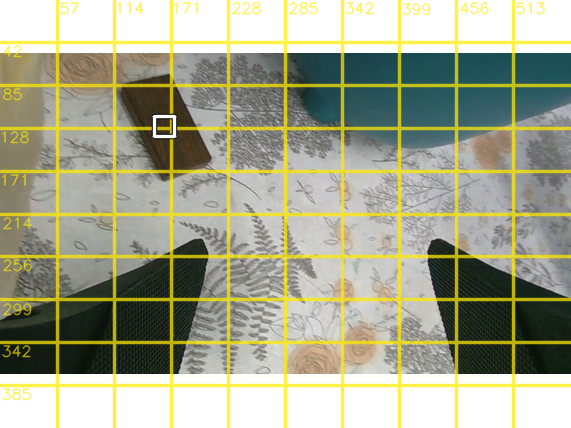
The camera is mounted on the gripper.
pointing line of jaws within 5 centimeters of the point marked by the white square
no
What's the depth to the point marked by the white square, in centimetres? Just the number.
22.0
